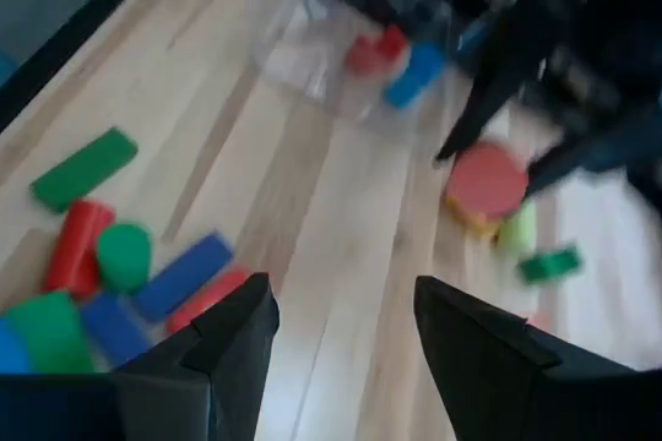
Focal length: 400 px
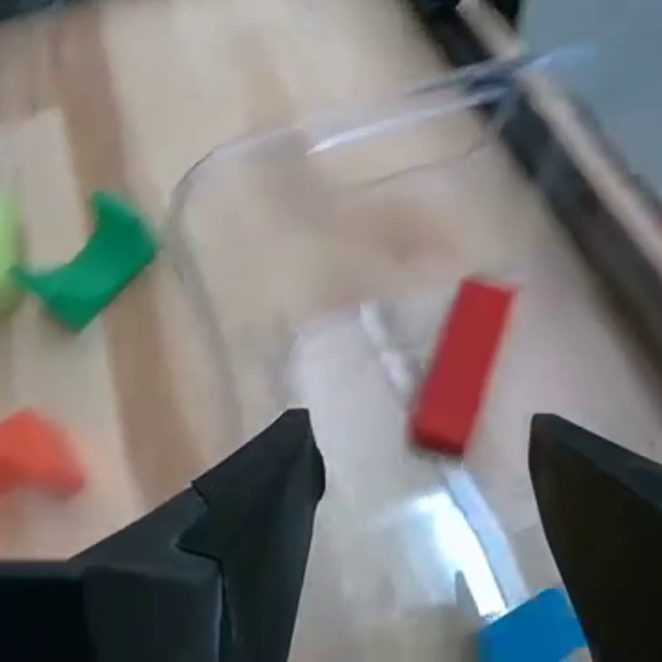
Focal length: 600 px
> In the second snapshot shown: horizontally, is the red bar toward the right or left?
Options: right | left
right
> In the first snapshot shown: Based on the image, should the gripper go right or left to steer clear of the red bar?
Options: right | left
right
